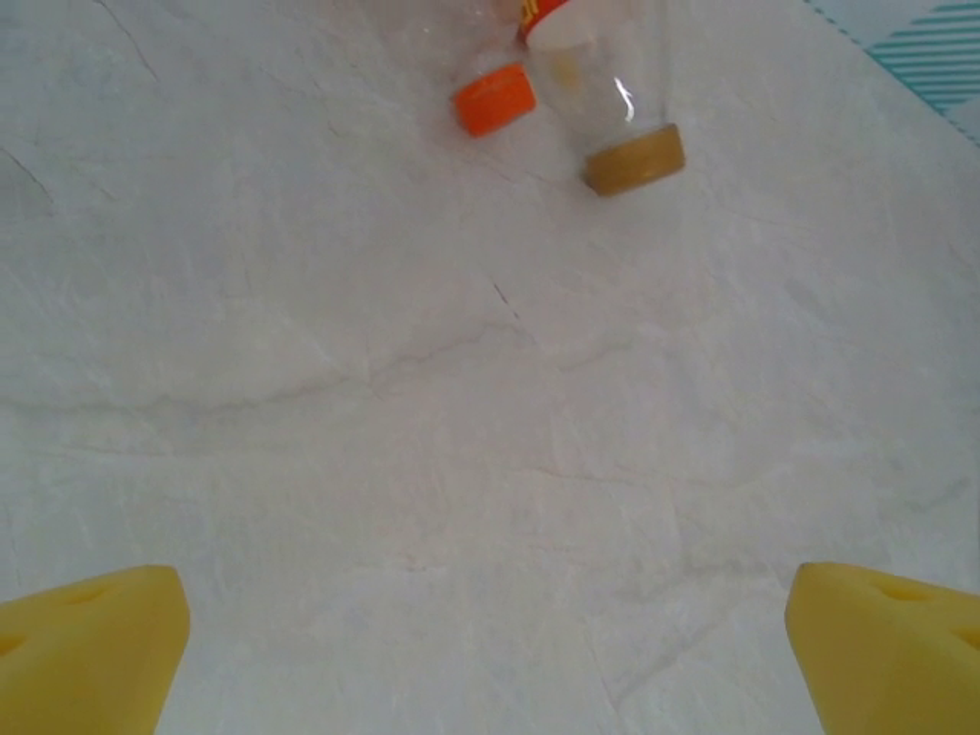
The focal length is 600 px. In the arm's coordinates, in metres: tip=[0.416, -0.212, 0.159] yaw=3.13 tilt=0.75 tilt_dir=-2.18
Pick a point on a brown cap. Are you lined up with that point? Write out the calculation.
Brown cap: at (636, 161)
Where the gripper would land if it went straight down: (306, 520)
Gap right in the image ≈ 0.117 m
Gap up in the image ≈ 0.140 m
Image right, in the arm's axes = (cos(yaw), sin(yaw)) = (cos(3.13), sin(3.13)) = (-1.000, 0.012)
Image up, in the arm's axes = (-sin(yaw), cos(yaw)) = (-0.012, -1.000)
Move = gap right × image right + gap up × image up = 0.117 × (-1.000, 0.012) + 0.140 × (-0.012, -1.000) = (-0.119, -0.139) m
Goal = tip + move = (0.416, -0.212) + (-0.119, -0.139) = (0.297, -0.351) m
Distance to move = √((-0.119)² + (-0.139)²) = 0.183 m
Lined up (within 0.02 m)? 0.183 ≥ 0.02, so no
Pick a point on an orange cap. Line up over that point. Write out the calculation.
Orange cap: at (493, 100)
Where the gripper would land if it went straight down: (306, 520)
Gap right in the image ≈ 0.057 m
Gap up in the image ≈ 0.157 m
Image right, in the arm's axes = (cos(yaw), sin(yaw)) = (cos(3.13), sin(3.13)) = (-1.000, 0.012)
Image up, in the arm's axes = (-sin(yaw), cos(yaw)) = (-0.012, -1.000)
Move = gap right × image right + gap up × image up = 0.057 × (-1.000, 0.012) + 0.157 × (-0.012, -1.000) = (-0.059, -0.156) m
Goal = tip + move = (0.416, -0.212) + (-0.059, -0.156) = (0.357, -0.368) m
Distance to move = √((-0.059)² + (-0.156)²) = 0.167 m
Lined up before moving (within 0.02 m)? 0.167 ≥ 0.02, so no
